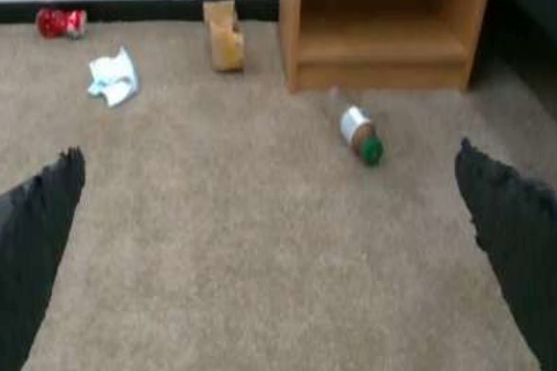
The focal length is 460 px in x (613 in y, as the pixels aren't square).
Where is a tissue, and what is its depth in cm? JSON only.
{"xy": [113, 76], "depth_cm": 101.0}
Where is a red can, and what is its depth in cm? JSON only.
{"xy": [62, 22], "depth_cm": 115.8}
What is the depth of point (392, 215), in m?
0.751
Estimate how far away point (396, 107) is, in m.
0.952
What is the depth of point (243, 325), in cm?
61.4
